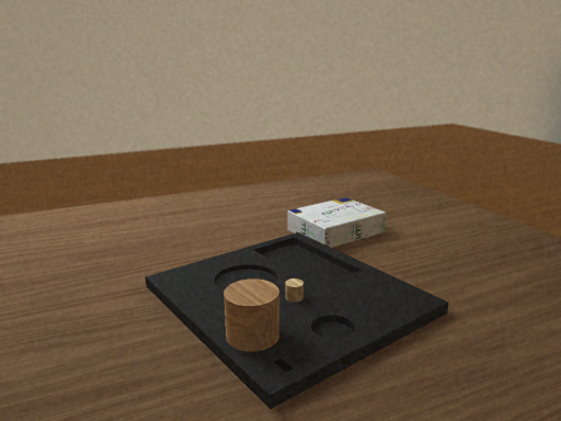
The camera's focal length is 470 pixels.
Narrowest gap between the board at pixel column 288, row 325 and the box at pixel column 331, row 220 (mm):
5 mm
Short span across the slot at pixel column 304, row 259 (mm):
50 mm
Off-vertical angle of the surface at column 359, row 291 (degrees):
90 degrees
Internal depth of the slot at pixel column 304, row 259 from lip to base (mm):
7 mm
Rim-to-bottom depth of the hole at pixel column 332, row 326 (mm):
6 mm
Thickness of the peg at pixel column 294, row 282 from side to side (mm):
14 mm
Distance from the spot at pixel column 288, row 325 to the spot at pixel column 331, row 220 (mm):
174 mm
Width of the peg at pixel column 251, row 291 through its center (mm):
35 mm
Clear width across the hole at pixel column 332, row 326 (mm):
30 mm
